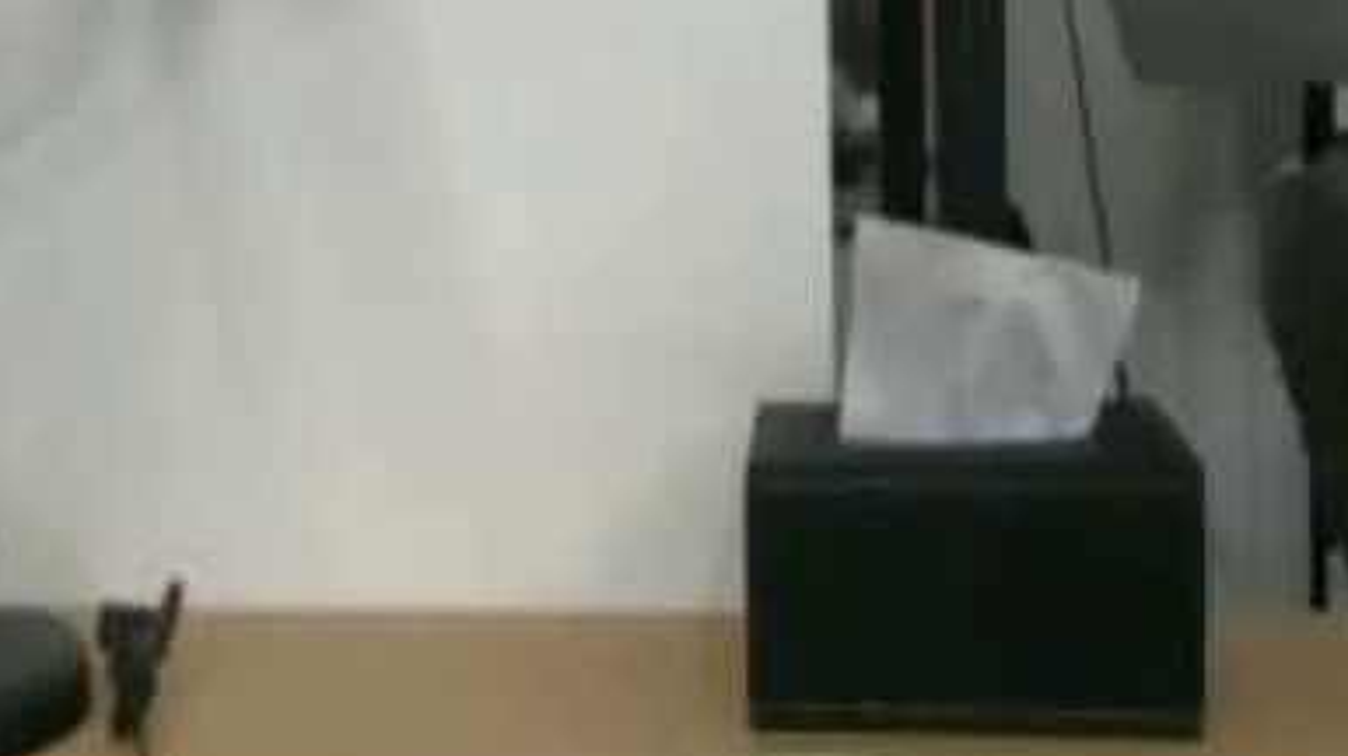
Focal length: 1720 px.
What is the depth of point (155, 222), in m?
1.00
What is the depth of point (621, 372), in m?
0.95
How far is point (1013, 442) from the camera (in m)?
0.80
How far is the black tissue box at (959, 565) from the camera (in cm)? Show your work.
Actual size ≈ 19.7 cm
Endpoints: (747, 565), (1202, 565)
Size in pixels = 1202 - 747 = 455 px
Depth = focal length · actual size / size in pixels = 1720 · 19.7 / 455 = 74.5 cm
